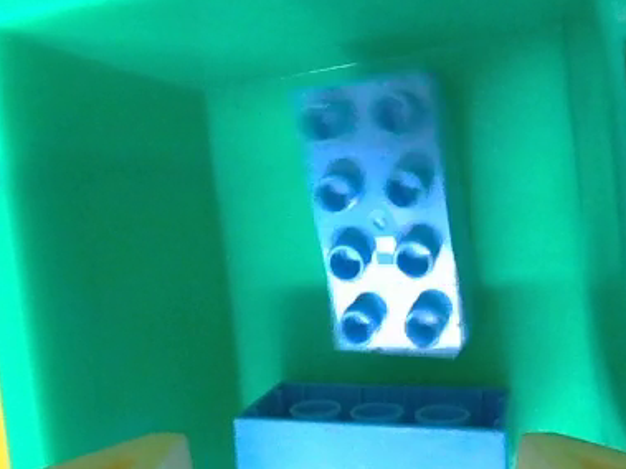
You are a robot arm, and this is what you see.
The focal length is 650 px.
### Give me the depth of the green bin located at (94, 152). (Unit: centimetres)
13.9 centimetres.

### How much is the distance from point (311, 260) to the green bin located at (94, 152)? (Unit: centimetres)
6.5 centimetres.

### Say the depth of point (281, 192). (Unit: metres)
0.180 metres.

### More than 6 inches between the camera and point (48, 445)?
Nope.

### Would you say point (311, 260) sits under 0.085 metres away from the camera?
Nope.

